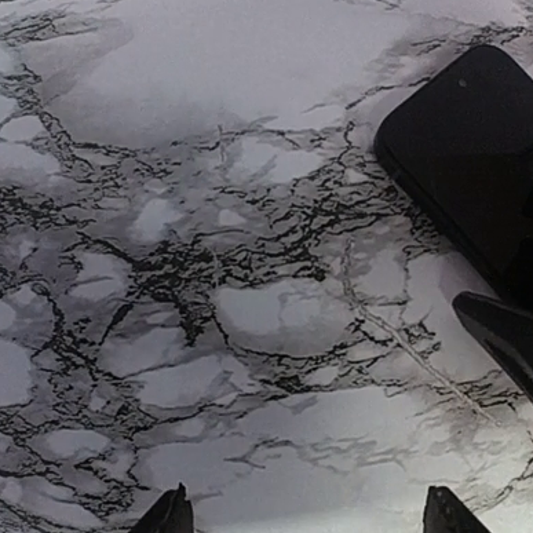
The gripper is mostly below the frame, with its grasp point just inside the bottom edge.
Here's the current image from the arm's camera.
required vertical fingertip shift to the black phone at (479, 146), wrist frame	Up by 65 millimetres
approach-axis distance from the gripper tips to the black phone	85 millimetres
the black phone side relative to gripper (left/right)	Right
